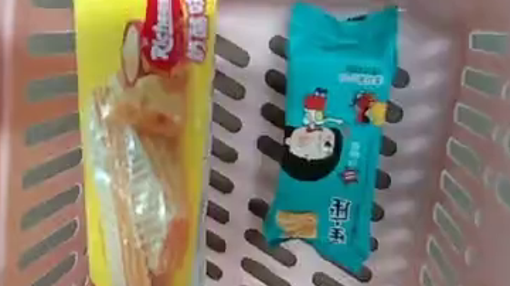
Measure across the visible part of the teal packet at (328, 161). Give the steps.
Physical span ≈ 11.2 cm
Endpoints: (317, 249), (346, 20)
Span in pixels = √((346 - 317)² + (249 - 20)²) = 231 px
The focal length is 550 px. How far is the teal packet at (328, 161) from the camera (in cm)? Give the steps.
Depth = focal length · physical span / span in pixels = 550 · 11.2 / 231 = 26.7 cm
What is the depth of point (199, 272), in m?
0.321
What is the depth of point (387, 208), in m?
0.293
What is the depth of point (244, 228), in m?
0.316
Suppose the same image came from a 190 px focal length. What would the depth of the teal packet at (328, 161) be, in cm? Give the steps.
Depth = focal length · physical span / span in pixels = 190 · 11.2 / 231 = 9.2 cm
